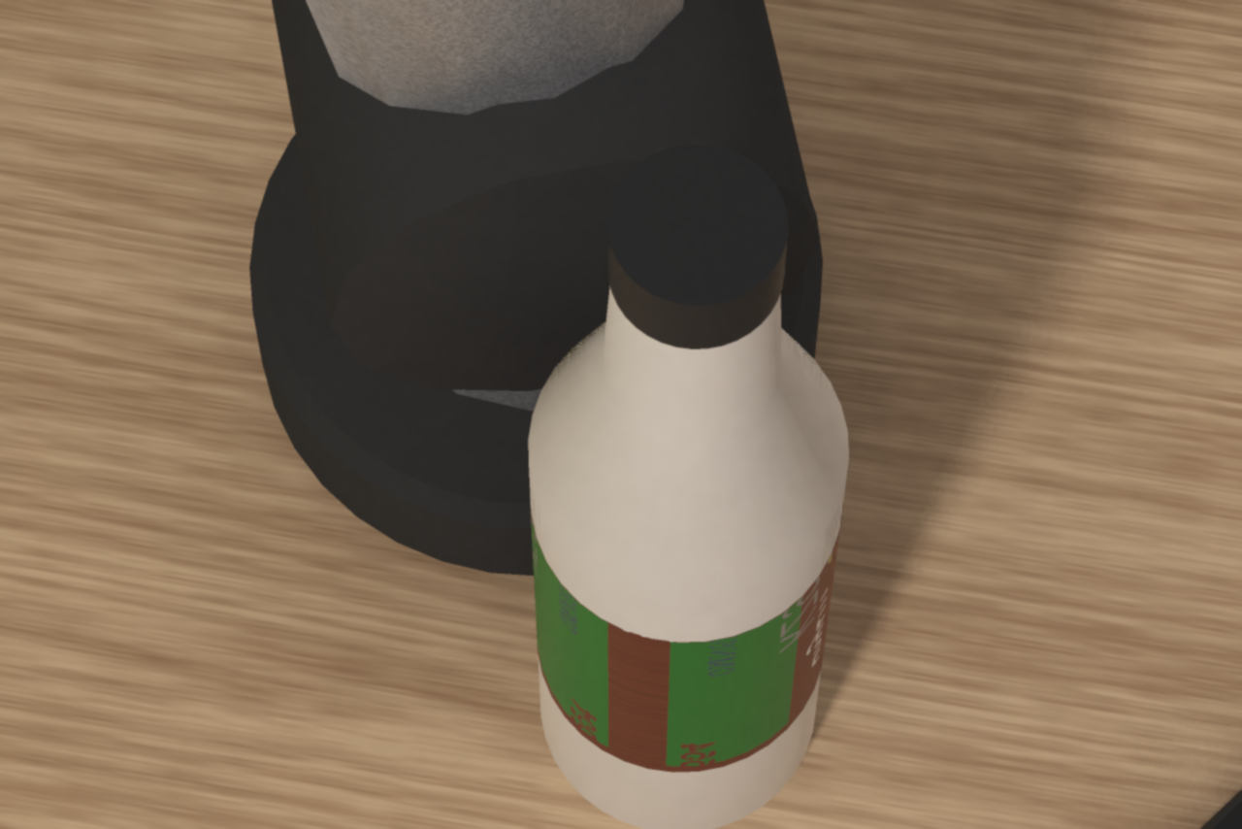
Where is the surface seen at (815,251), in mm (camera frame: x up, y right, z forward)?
(36, 43, 899)

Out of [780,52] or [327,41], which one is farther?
[780,52]

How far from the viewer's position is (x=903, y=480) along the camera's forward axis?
0.912 meters

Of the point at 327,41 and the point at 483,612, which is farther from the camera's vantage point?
the point at 483,612

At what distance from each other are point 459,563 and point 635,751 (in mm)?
82

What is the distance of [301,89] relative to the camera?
79.5 centimetres

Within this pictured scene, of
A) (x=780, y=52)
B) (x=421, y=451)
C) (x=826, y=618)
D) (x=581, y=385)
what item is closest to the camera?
(x=581, y=385)

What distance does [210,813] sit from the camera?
0.880m

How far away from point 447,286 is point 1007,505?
0.180m

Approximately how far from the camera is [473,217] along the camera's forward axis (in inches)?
29.82

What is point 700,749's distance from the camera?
0.829 meters

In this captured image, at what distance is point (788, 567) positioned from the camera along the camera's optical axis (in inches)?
29.73

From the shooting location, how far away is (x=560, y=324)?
0.807m

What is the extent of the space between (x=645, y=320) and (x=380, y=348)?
126mm

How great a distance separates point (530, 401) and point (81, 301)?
0.388ft

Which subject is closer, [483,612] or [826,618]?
[826,618]

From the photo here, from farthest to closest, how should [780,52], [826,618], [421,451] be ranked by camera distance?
[780,52] → [421,451] → [826,618]

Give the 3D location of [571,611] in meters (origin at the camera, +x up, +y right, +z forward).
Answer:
(-0.038, -0.009, 0.785)

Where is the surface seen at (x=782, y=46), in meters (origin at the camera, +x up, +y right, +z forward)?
(0.086, 0.038, 0.957)

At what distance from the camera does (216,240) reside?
3.070 feet

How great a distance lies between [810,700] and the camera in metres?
0.853

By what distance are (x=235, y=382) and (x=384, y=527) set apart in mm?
53

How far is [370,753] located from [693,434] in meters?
0.192
